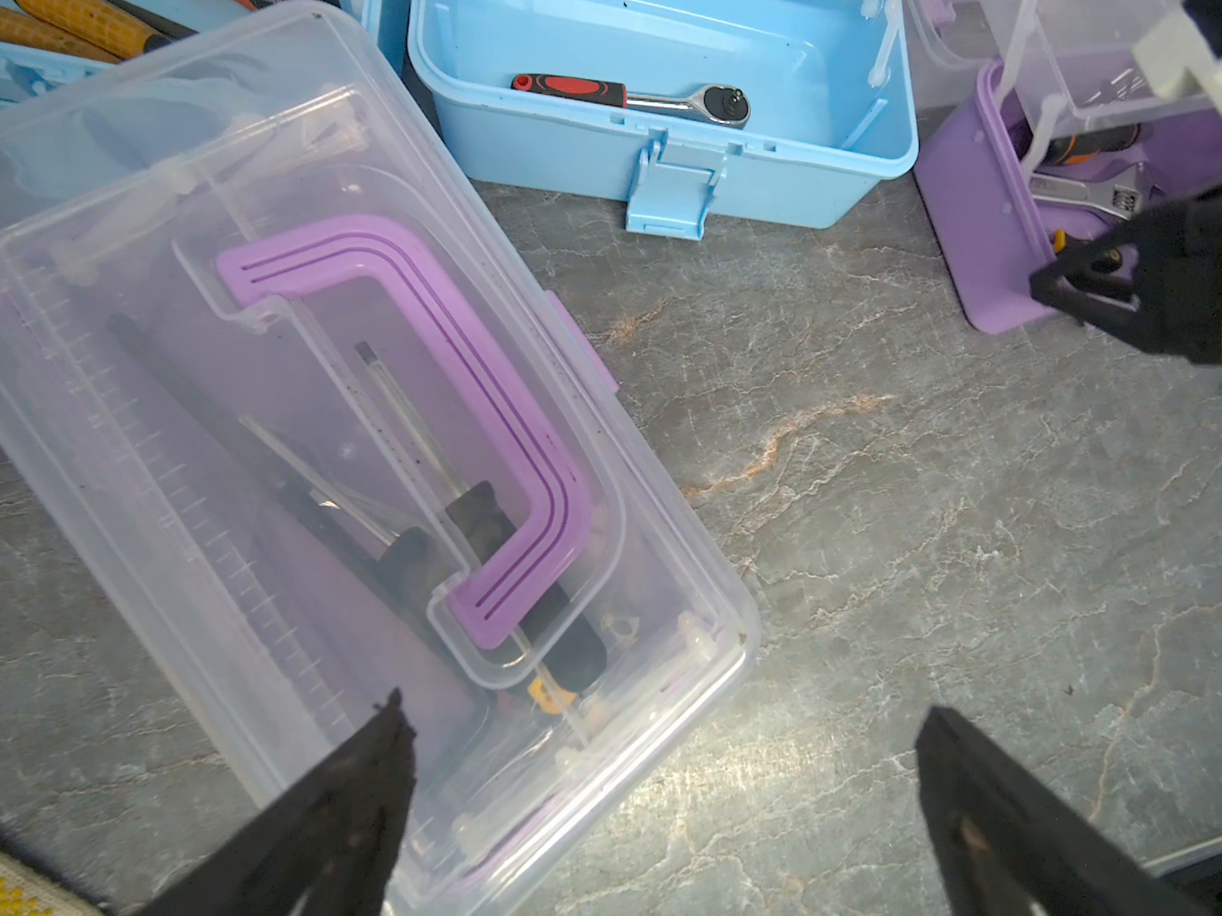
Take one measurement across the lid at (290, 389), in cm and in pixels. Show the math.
Real size ≈ 24.9 cm
Edge pixels: (73, 85), (594, 814)
Size in pixels = √((594 - 73)² + (814 - 85)²) = 896 px
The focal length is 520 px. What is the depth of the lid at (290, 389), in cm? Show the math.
Distance from the camera = focal length · real size / size in pixels = 520 · 24.9 / 896 = 14.5 cm
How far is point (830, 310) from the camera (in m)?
0.352
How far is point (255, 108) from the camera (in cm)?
16.4
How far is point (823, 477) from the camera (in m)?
0.330
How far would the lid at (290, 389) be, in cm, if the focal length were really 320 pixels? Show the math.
Distance from the camera = focal length · real size / size in pixels = 320 · 24.9 / 896 = 8.9 cm
